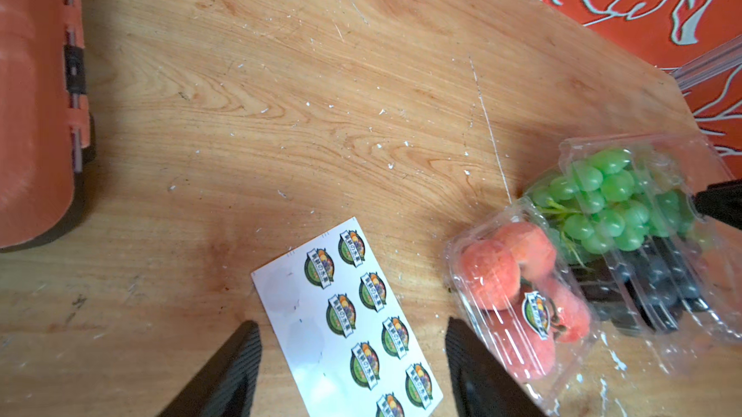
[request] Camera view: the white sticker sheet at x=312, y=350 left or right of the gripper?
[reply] left
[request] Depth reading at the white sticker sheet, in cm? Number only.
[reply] 15.8
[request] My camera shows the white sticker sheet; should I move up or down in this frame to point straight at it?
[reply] down
